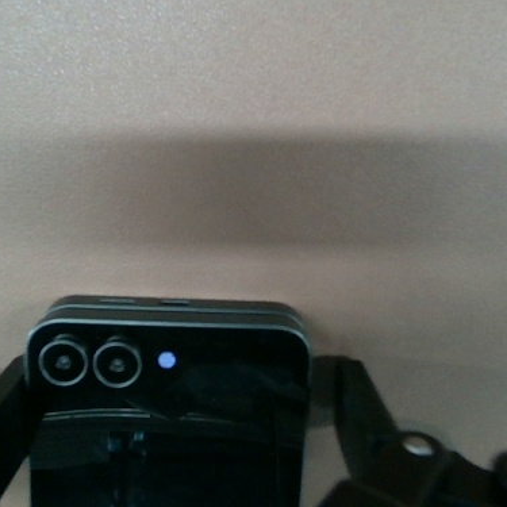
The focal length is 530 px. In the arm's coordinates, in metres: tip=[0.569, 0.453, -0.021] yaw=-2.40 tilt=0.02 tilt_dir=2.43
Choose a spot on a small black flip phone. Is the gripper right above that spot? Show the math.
Small black flip phone: pixel (199, 433)
Going straight down, the gripper lands at: (194, 375)
Gap right in the picture ≈ 0.003 m
Gap up in the picture ≈ -0.001 m
Picture right, in the arm's axes = (cos(yaw), sin(yaw)) = (cos(-2.40), sin(-2.40)) = (-0.737, -0.675)
Picture up, in the arm's axes = (-sin(yaw), cos(yaw)) = (0.675, -0.737)
Move = gap right * picture right + gap up * picture up = 0.003 * (-0.737, -0.675) + (-0.001) * (0.675, -0.737) = (-0.003, -0.001) m
Goal = tip + move = (0.569, 0.453) + (-0.003, -0.001) = (0.566, 0.452) m
Distance to move = sqrt((-0.003)^2 + (-0.001)^2) = 0.003 m
Lined up (within 0.02 m)? 0.003 < 0.02, so yes
